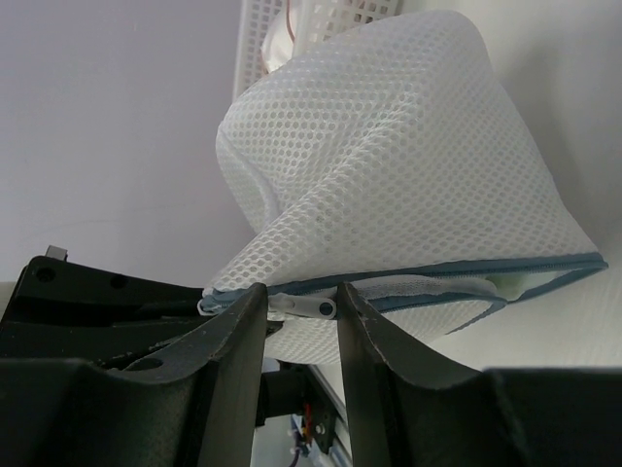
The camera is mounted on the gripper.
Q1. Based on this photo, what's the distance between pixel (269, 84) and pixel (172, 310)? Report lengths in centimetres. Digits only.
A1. 11.7

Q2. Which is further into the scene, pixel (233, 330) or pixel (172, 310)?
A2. pixel (172, 310)

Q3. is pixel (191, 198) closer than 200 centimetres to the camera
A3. yes

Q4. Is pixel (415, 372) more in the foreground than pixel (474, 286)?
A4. yes

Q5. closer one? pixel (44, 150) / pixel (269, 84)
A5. pixel (269, 84)

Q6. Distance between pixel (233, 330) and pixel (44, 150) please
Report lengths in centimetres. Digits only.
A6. 73.1

